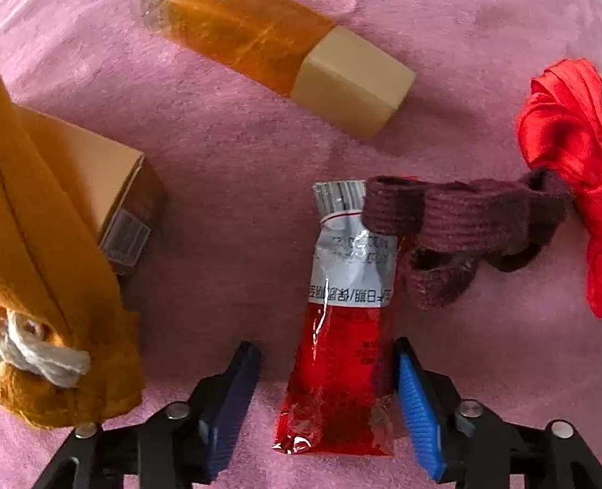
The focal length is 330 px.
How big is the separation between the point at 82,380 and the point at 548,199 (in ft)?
0.511

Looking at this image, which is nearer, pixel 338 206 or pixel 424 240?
pixel 424 240

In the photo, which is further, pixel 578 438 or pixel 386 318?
pixel 386 318

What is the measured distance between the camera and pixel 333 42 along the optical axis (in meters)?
0.096

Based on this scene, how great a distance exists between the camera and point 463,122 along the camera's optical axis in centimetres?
12.8

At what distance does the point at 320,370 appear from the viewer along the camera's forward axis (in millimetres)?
95

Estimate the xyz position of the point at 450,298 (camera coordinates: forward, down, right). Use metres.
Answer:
(0.080, 0.014, 0.040)

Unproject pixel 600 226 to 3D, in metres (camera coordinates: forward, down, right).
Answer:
(0.123, -0.014, 0.164)

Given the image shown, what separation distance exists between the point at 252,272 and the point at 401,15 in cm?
14.1

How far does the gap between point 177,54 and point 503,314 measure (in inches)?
7.29

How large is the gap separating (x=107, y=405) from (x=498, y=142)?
18.4 centimetres

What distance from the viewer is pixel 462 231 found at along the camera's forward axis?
6.5 cm

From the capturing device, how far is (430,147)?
0.125 meters

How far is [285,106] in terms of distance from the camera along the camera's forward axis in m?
0.118

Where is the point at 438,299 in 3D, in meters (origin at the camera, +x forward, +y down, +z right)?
(0.079, 0.014, 0.036)

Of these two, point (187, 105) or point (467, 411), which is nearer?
point (467, 411)

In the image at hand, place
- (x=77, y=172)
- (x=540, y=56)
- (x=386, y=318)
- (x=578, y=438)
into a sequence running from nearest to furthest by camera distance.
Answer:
(x=578, y=438) → (x=77, y=172) → (x=386, y=318) → (x=540, y=56)

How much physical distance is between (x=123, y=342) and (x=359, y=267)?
0.071m

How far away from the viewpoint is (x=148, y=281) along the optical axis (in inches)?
4.25

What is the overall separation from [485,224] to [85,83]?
158mm

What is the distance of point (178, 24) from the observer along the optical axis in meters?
0.101

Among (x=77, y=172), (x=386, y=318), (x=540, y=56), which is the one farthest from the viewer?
(x=540, y=56)

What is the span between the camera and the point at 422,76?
0.126 metres
